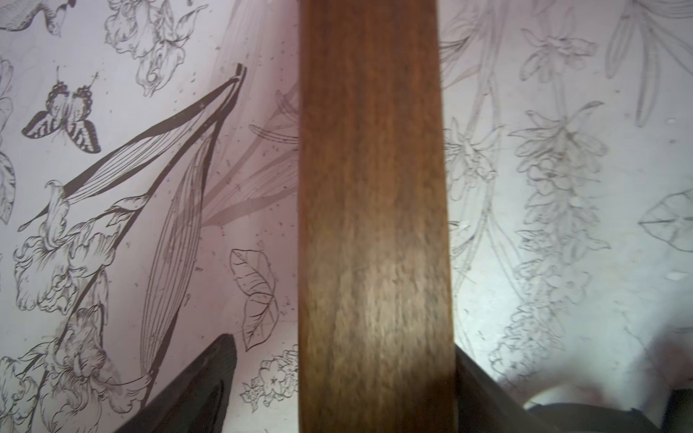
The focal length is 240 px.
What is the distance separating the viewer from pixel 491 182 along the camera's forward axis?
145 millimetres

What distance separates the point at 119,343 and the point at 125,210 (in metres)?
0.098

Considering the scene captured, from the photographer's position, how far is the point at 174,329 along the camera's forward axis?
181mm

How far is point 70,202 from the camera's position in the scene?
0.688 ft

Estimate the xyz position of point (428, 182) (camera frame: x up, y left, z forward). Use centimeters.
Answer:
(0.9, -3.0, 7.7)

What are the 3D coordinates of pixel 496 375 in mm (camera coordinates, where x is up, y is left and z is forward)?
(-87, -92, 138)

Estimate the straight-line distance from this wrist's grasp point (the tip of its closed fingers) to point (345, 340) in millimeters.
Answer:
28

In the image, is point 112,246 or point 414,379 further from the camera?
point 112,246

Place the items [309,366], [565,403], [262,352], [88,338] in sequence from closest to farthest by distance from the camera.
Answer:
[309,366]
[565,403]
[262,352]
[88,338]

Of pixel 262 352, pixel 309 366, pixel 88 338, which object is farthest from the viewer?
pixel 88 338

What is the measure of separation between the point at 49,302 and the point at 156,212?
0.420 feet

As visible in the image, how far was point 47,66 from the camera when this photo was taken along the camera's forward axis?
22.6 centimetres

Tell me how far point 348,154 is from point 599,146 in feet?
0.510

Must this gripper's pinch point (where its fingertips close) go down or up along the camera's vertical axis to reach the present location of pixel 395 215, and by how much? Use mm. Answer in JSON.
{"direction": "up", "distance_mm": 49}

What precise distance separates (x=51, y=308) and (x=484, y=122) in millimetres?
361

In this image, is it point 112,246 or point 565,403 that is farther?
point 112,246

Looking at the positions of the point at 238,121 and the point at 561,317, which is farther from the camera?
the point at 238,121

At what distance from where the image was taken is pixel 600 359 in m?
0.129

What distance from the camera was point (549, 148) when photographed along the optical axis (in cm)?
14.0

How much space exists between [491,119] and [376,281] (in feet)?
0.431

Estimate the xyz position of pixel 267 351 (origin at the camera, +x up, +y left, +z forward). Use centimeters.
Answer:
(-8.9, 4.6, 16.6)

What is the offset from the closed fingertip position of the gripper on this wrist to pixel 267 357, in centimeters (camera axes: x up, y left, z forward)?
(-4.2, 4.6, 7.0)

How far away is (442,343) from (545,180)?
0.123m

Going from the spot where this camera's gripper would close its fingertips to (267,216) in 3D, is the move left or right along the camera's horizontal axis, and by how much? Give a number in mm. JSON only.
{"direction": "left", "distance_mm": 48}

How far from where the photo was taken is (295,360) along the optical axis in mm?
162

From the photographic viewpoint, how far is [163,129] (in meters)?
0.195

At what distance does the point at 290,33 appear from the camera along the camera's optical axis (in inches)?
7.00
